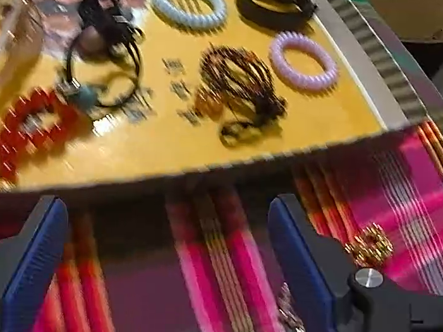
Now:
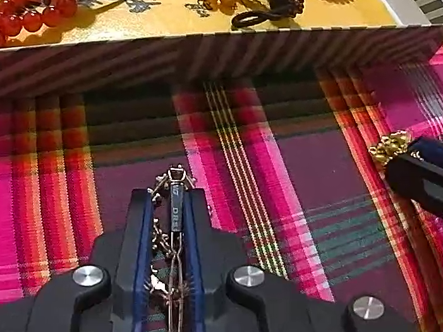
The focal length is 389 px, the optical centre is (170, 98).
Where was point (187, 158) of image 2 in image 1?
[181, 269]
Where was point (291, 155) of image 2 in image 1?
[268, 256]
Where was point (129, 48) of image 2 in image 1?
[133, 183]
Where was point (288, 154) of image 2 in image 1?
[266, 255]
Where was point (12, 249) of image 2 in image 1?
out of view
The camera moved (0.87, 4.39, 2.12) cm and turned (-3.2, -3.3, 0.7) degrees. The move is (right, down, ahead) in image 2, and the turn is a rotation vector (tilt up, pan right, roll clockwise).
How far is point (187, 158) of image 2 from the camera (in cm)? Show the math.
In image 1: (181, 269)
Lens distortion: too large to triangulate
Depth ≈ 15.0 cm
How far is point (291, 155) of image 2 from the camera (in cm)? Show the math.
In image 1: (268, 256)
Lens distortion: too large to triangulate
Depth ≈ 15.7 cm
